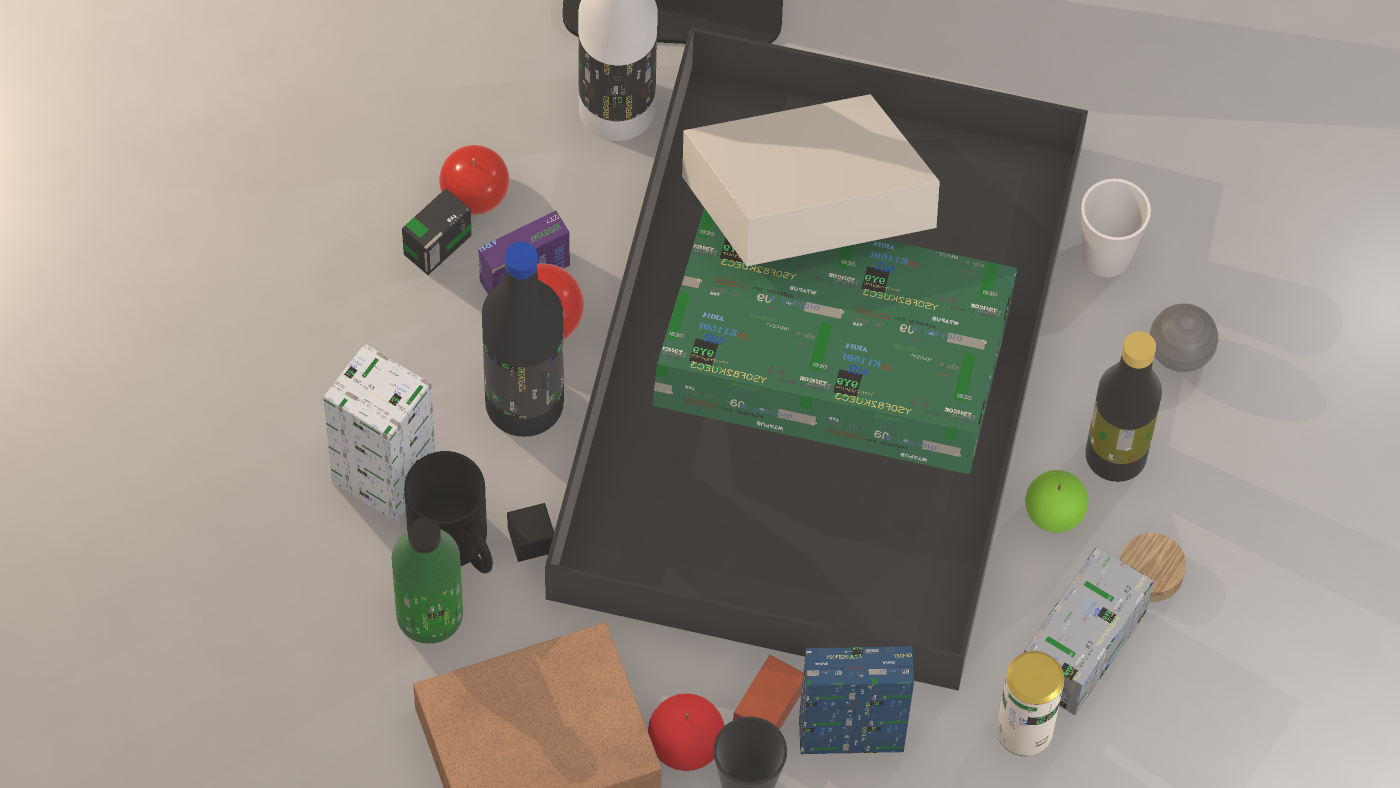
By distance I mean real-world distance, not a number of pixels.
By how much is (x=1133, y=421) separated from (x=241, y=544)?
853 millimetres

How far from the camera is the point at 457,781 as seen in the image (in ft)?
15.315

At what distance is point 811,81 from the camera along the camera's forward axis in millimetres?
5041

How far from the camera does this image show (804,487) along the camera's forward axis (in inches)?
191.73

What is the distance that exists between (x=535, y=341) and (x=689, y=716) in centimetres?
37.6

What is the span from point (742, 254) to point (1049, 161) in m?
0.366

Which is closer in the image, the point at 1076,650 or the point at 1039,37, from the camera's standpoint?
the point at 1076,650

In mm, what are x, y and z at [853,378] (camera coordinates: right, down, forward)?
(145, -15, 4801)

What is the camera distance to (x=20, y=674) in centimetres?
477.1

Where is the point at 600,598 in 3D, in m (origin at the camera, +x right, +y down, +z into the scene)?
(-0.094, 0.192, 4.784)

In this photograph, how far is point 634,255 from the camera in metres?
4.906

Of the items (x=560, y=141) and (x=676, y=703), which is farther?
(x=560, y=141)

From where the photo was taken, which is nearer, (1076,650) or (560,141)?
(1076,650)

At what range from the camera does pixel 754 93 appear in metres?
5.060

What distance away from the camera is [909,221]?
4.897 meters

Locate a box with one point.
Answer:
(378, 429)

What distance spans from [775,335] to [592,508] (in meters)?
0.241

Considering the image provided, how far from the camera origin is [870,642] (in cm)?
473.1
